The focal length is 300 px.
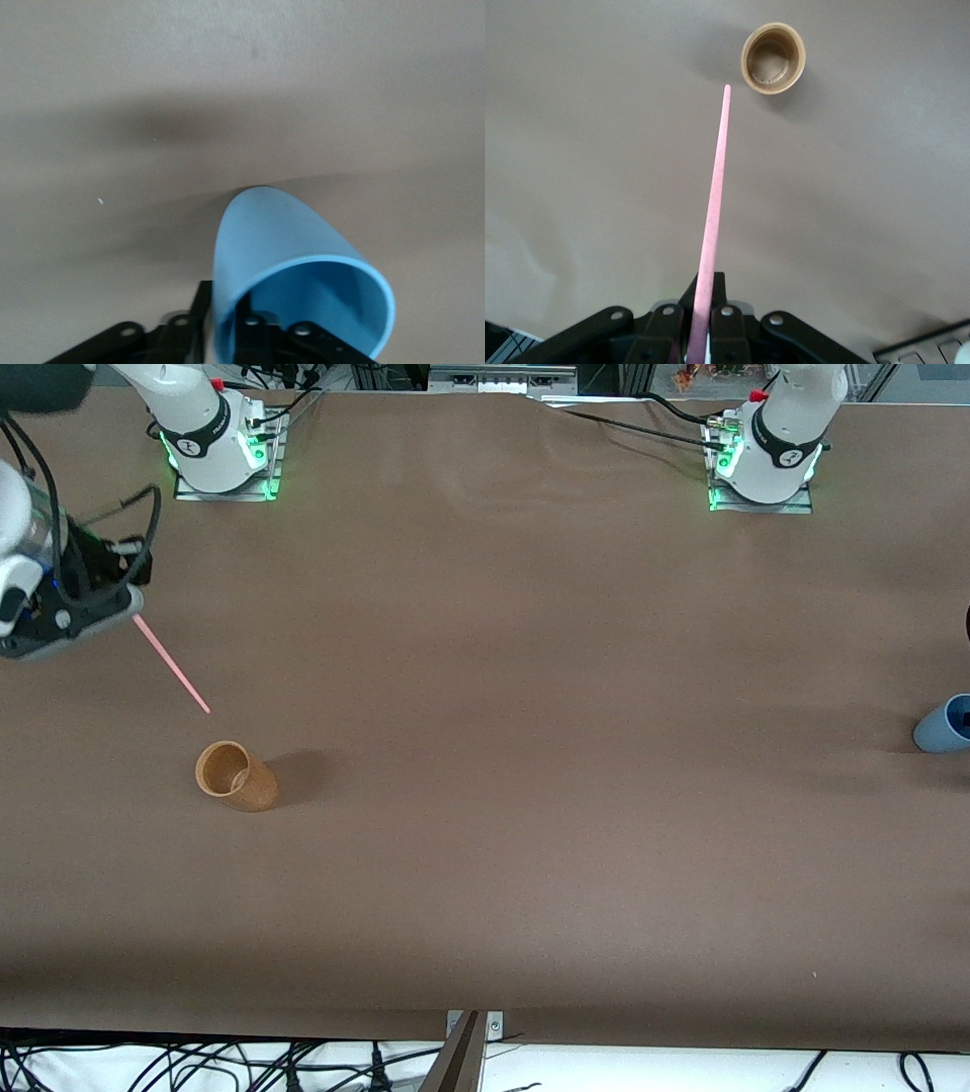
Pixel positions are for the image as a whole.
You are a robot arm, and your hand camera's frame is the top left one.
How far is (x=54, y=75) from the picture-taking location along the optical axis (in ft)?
0.560

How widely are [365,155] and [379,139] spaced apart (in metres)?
0.014

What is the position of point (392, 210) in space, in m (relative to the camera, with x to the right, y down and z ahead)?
(0.117, 0.023, 0.232)

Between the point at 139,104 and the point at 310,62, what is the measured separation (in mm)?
108

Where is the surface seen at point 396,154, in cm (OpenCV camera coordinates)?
(11.1, -2.0, 21.4)

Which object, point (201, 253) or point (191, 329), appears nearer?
point (191, 329)

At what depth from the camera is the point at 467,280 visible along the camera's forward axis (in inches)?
10.64

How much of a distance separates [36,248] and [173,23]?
0.180 m

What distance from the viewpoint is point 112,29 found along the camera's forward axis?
0.165 meters

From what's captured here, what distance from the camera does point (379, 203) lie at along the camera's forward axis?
0.228 meters

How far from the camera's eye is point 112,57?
0.559ft

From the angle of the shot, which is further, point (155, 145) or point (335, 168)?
point (335, 168)

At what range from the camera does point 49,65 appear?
0.553 ft

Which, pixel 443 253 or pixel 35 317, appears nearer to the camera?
pixel 35 317

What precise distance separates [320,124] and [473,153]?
123 millimetres

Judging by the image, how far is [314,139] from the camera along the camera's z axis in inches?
7.97

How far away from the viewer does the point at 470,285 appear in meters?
0.274
